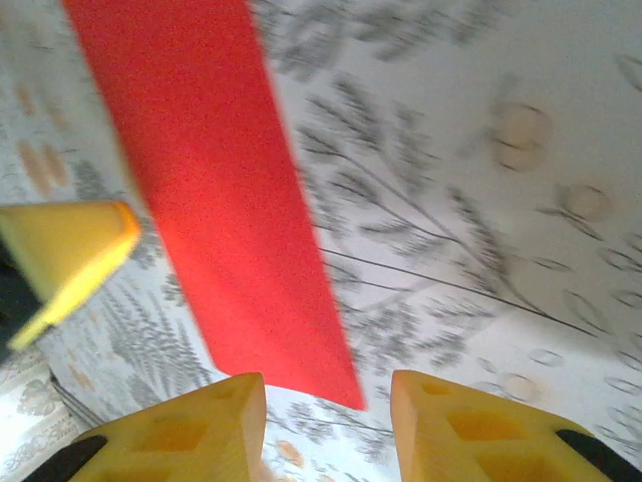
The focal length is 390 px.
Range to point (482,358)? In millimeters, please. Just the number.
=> 109
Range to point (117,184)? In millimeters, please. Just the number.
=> 201
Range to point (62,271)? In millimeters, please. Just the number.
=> 137
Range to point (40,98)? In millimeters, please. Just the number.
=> 216
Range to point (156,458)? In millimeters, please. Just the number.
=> 58
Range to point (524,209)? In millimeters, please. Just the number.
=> 86
